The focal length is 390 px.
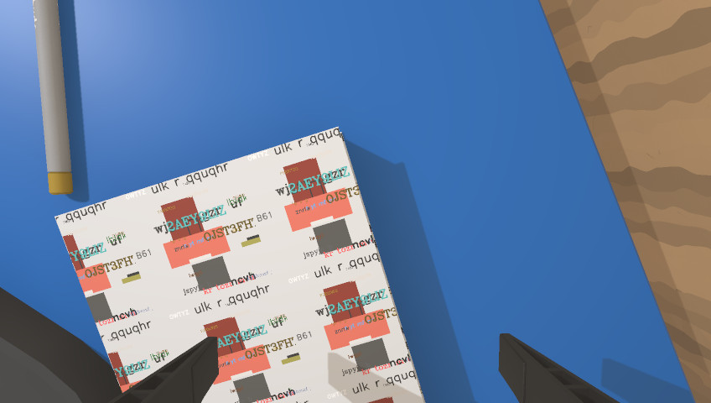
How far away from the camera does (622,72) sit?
0.224 metres

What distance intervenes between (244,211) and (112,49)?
0.370 ft

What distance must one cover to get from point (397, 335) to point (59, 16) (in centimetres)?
23.1

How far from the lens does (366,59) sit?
200 mm

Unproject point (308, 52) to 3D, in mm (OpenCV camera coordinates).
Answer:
(-24, -75, 200)

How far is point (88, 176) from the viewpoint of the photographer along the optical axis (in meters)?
0.208

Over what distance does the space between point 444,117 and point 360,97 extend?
4.5 cm

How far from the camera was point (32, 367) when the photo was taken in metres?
0.191

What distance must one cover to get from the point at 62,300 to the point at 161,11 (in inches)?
6.41

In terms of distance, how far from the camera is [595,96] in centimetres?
25.6

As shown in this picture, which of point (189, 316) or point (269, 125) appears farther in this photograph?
point (269, 125)

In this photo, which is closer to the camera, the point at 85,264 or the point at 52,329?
the point at 85,264

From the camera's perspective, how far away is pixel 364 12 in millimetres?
198

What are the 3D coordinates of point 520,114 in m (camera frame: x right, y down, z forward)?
(0.084, -0.044, 0.201)

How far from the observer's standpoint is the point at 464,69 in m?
0.200

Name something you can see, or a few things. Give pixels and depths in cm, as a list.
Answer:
- book [248, 280]: 18.1 cm
- pen [53, 96]: 19.5 cm

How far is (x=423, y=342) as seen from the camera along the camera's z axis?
214mm
